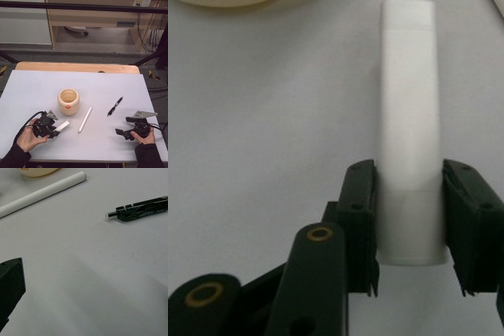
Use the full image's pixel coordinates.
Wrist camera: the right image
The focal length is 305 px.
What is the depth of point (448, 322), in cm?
12.1
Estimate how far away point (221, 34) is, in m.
0.132
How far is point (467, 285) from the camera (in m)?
0.076
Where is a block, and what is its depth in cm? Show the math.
Pixel: (411, 140)
Edges: (381, 133), (439, 132)
Size in pixels = sqrt((439 - 381)^2 + (133 - 132)^2) = 58 px
Actual size: about 1.6 cm
Distance = focal length * actual size / size in pixels = 305 * 1.6 / 58 = 8.4 cm
